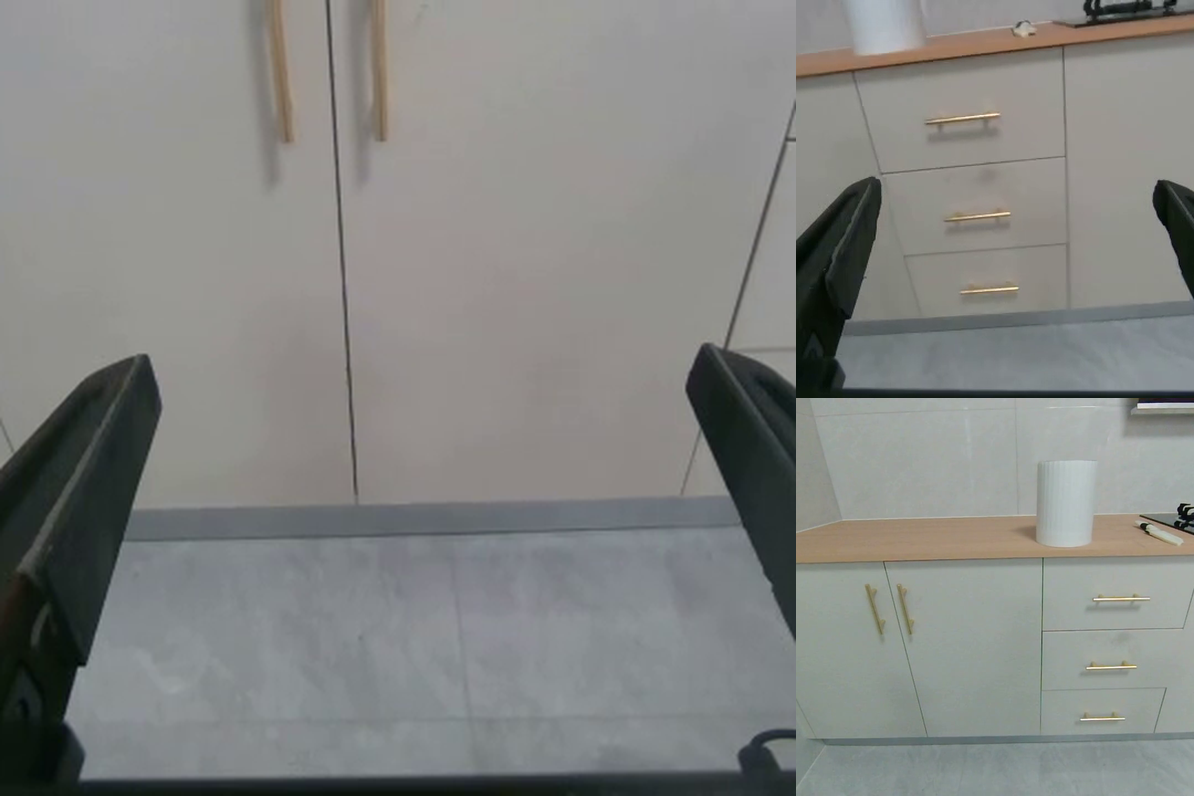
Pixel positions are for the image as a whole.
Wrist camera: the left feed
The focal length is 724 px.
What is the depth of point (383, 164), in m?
0.659
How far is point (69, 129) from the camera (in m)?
0.639
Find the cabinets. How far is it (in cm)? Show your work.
Position in the image: (556, 264)
Opposite edges: (346, 251), (750, 251)
Apparent size = 750 - 346 = 404 px
True size ≈ 40.2 cm
Distance from the camera = focal length · true size / apparent size = 724 · 40.2 / 404 = 72.0 cm
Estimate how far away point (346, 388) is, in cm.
81.4
